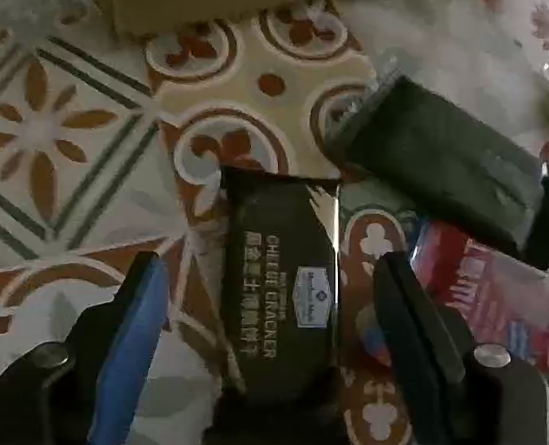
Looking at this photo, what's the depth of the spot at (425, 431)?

Approx. 81 millimetres.

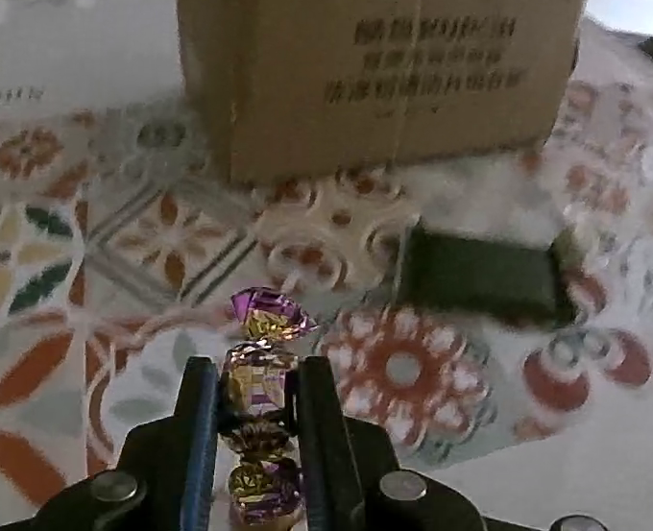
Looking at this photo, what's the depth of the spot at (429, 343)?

Approx. 266 millimetres.

